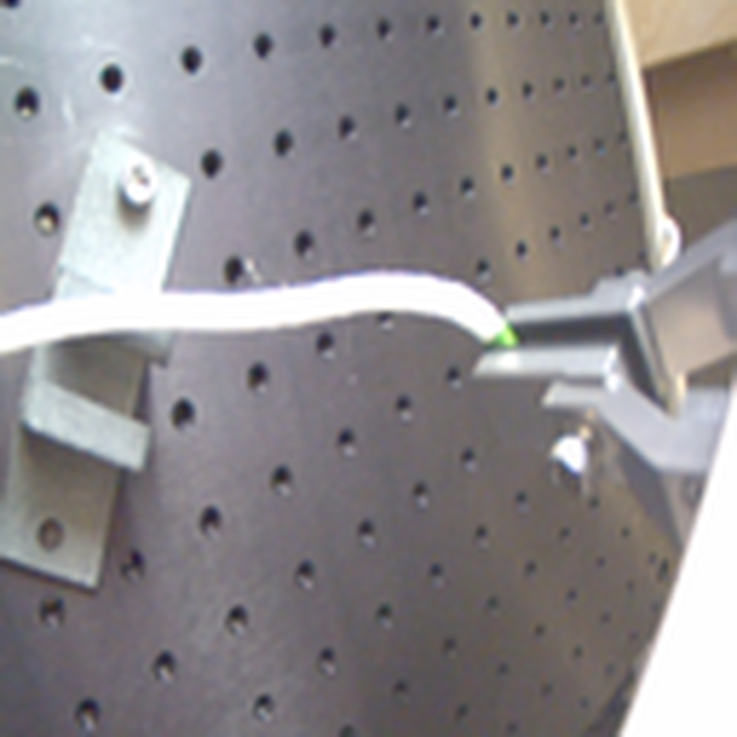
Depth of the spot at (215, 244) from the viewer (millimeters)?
Approx. 172 millimeters
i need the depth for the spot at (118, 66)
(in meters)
Approx. 0.154 meters
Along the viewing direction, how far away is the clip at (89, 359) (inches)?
Approx. 5.1 inches
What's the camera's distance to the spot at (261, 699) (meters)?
Approx. 0.188 meters
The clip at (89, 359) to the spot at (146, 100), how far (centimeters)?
Approx. 6.4 centimeters
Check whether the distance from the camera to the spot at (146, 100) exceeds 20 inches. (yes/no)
No
